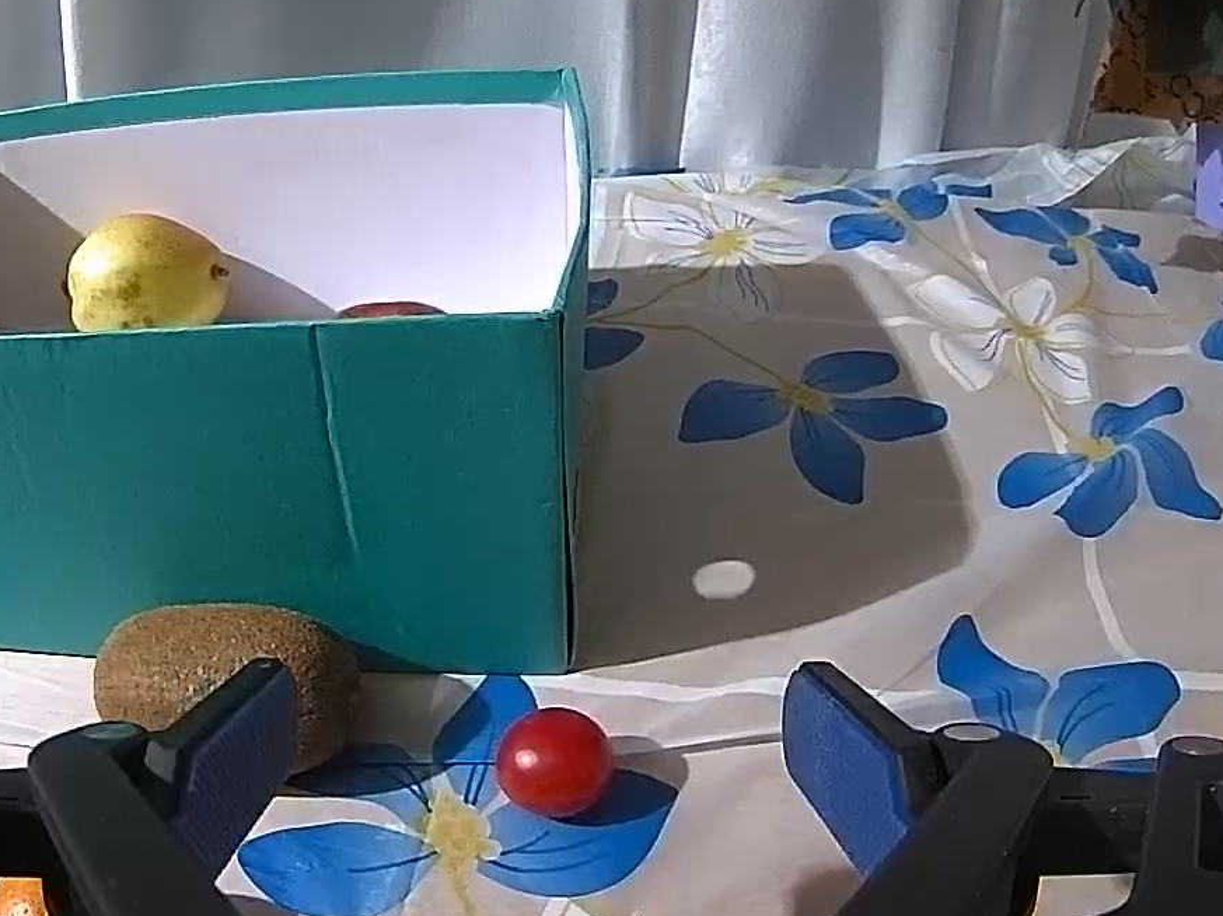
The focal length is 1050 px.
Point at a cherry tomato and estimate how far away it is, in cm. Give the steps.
Location: (558, 762)
Edges: (496, 762), (612, 762)
Size in pixels = 612 - 496 = 116 px
True size ~ 2.7 cm
Depth = focal length * true size / size in pixels = 1050 * 2.7 / 116 = 24.4 cm
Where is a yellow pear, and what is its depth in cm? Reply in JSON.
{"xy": [144, 269], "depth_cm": 38.9}
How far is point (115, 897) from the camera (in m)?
0.07
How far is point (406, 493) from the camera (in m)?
0.24
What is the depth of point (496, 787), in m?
0.25
